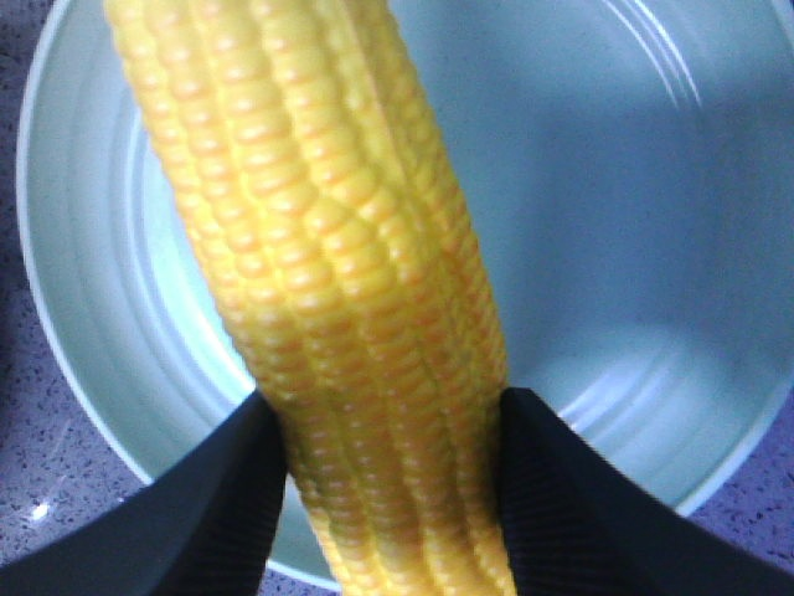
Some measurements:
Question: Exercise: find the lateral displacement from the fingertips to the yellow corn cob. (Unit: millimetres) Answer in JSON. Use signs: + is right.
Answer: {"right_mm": -14}

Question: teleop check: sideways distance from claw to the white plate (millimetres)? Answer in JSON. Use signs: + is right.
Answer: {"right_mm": 53}

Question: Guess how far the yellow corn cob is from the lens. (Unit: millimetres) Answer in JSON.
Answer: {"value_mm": 82}

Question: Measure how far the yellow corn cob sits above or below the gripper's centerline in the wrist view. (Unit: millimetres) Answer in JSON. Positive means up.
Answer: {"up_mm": 59}

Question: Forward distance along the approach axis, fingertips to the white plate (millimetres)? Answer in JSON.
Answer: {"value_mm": 48}

